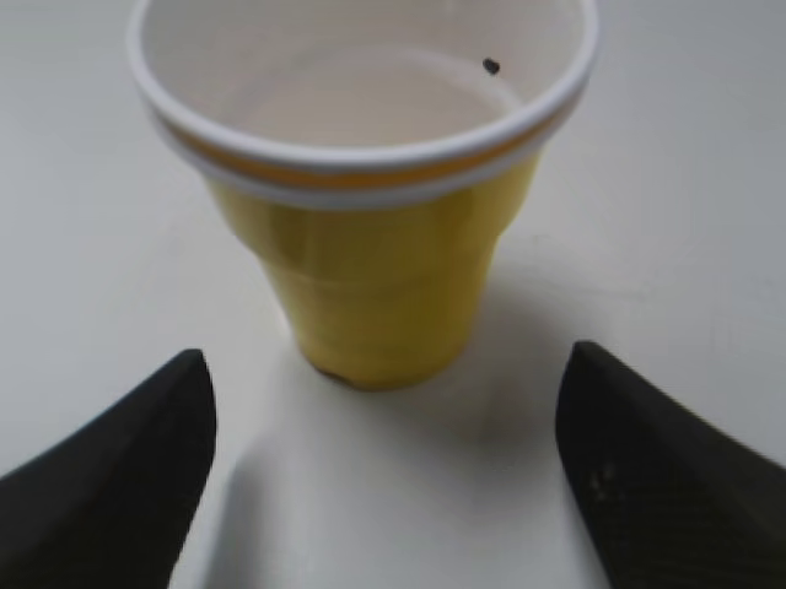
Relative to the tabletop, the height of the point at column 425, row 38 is 6.4 centimeters.
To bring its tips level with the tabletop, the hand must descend 1.9 centimeters.
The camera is 13.1 centimeters above the tabletop.
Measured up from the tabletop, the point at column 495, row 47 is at 6.6 centimeters.
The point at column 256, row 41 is 6.8 centimeters above the tabletop.
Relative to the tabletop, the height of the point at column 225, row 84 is 6.5 centimeters.
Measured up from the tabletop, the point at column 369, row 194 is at 7.8 centimeters.
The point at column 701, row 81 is 0.0 centimeters above the tabletop.
